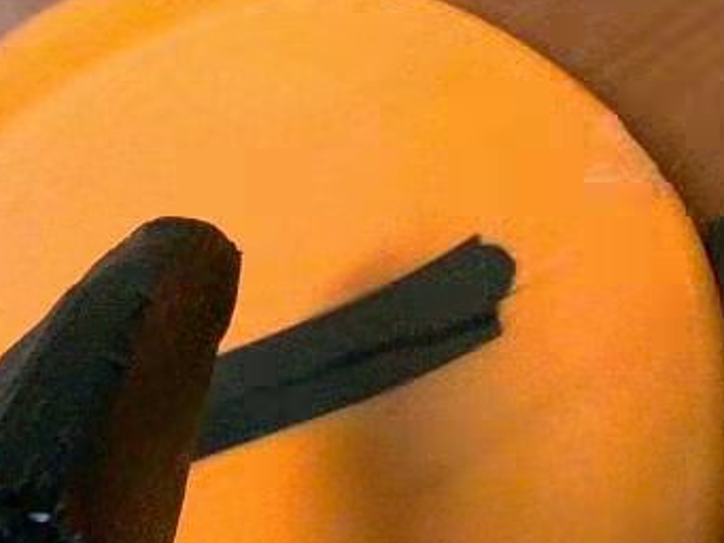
The z-distance from the camera to pixel 463,363 is 11.4 cm.
The scene depth at pixel 378,522 is 11.0 cm.
Straight-line distance, pixel 378,522 to pixel 621,465: 3.4 cm.
The picture puts pixel 272,397 at a depth of 13.0 cm.
By my estimate, pixel 128,43 is 20.7 cm from the camera.
From the viewpoint of this photo, pixel 610,399 is 9.5 cm away.
The z-distance from the camera to pixel 621,465 is 9.0 cm.
Along the camera's viewing axis, pixel 614,32 is 13.5 cm out.
